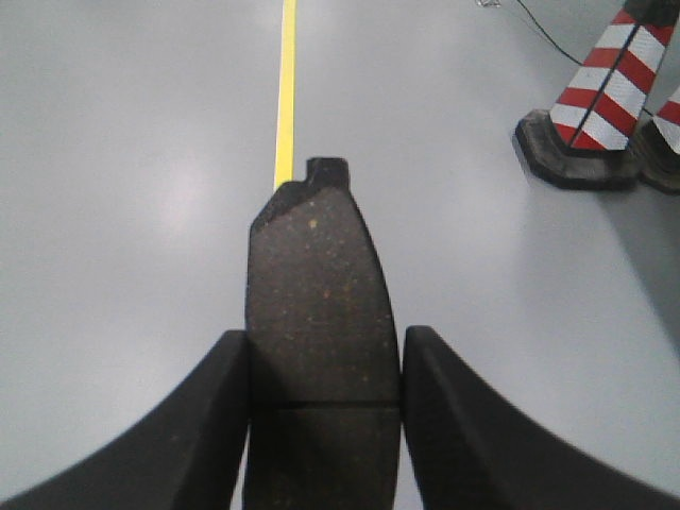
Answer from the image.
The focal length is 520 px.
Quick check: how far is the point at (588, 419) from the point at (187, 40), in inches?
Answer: 74.4 in
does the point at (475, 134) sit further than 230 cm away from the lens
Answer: No
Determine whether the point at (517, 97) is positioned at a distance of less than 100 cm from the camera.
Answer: No
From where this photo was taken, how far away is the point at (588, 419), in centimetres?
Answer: 116.9 cm
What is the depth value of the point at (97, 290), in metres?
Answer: 1.301 m
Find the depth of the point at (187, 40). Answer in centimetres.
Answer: 210.8 cm
